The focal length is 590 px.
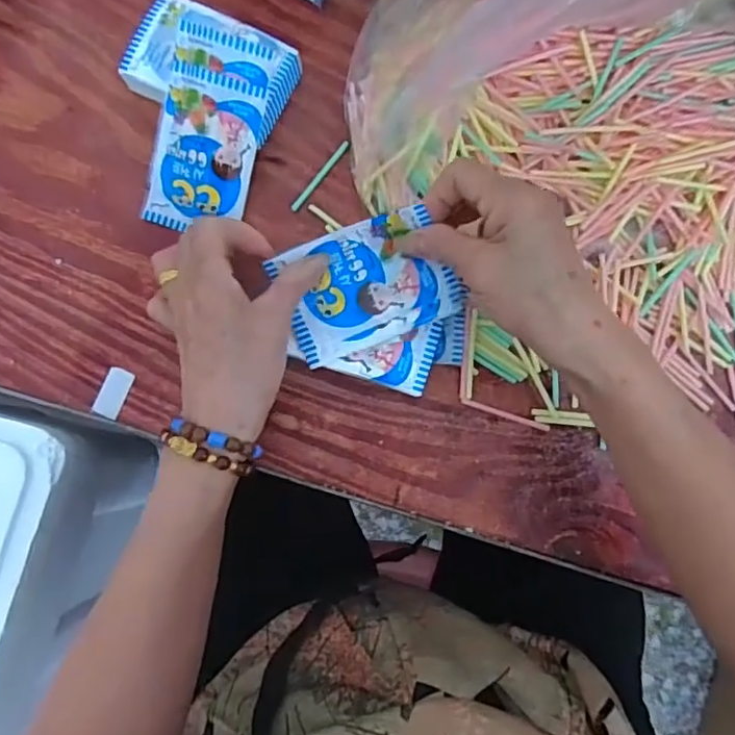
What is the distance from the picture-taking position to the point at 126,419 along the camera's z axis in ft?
1.285

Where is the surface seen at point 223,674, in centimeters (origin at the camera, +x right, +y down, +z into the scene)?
(-11.2, 23.7, 45.7)

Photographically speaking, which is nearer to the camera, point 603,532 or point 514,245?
point 514,245

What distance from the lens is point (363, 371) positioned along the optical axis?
38.1cm

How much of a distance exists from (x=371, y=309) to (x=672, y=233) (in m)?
0.229

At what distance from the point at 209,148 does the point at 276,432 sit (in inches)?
7.64

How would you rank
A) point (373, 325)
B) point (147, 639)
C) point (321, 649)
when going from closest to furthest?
point (147, 639) → point (373, 325) → point (321, 649)

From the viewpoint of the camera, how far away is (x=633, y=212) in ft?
1.363

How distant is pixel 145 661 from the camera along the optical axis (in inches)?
11.78

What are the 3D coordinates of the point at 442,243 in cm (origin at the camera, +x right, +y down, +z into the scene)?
(4.3, -7.1, 33.4)

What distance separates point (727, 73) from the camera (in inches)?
15.76

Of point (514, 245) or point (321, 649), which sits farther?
point (321, 649)

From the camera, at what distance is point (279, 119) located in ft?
1.395

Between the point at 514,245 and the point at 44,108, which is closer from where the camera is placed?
the point at 514,245

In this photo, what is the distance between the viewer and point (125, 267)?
0.407 meters

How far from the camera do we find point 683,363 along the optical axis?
410 millimetres

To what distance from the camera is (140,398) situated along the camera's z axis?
39.5 centimetres

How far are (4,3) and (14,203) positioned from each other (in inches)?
5.94

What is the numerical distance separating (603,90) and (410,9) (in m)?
0.146

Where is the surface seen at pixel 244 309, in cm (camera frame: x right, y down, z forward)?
(-6.9, -3.2, 32.9)

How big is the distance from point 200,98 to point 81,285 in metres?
0.149

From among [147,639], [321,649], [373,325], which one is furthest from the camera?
[321,649]

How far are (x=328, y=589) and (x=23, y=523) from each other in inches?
10.85
